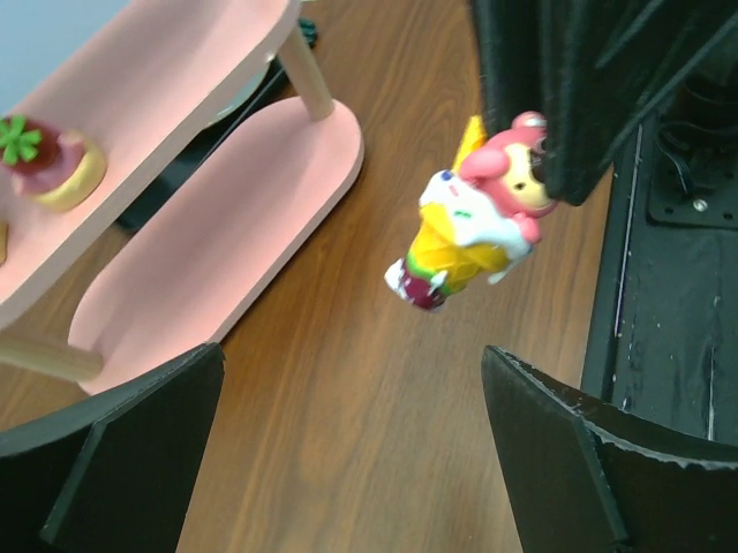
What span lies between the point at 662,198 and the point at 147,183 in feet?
1.312

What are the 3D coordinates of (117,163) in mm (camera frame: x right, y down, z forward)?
(-170, -77, 292)

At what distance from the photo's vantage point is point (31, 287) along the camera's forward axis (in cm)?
27.1

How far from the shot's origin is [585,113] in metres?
0.120

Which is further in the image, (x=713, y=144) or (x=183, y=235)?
(x=183, y=235)

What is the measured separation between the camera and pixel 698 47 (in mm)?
118

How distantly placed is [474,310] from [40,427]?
338 millimetres

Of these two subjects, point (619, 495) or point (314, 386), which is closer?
point (619, 495)

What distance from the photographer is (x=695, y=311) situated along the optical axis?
0.332 meters

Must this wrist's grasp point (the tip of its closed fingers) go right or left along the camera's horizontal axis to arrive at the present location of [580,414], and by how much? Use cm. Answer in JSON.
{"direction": "right", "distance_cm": 4.8}

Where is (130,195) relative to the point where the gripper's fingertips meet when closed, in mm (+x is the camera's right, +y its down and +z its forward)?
(-152, -80, 142)

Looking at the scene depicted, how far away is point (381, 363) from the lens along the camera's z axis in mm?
387

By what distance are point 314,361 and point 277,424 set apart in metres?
0.062

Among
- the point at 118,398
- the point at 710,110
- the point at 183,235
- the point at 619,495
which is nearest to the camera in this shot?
the point at 619,495

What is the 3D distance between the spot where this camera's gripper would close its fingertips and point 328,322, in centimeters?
27.4

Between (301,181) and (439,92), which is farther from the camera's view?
(439,92)

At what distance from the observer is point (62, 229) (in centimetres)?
27.7

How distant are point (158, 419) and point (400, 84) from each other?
0.512m

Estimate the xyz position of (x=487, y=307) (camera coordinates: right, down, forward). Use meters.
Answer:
(0.094, 0.023, 0.383)

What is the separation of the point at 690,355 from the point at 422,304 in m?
0.271

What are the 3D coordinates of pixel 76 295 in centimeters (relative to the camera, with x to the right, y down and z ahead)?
(-35.5, 1.8, 52.7)

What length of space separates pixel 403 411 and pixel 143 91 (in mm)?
311

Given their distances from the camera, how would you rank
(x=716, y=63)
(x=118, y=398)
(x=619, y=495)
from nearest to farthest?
(x=619, y=495) < (x=118, y=398) < (x=716, y=63)

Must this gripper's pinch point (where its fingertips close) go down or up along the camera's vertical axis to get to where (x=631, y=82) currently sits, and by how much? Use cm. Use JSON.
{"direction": "up", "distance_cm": 7.8}

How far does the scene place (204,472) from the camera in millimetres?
387

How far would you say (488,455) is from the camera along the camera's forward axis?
333 millimetres

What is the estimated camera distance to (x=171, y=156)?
0.299m
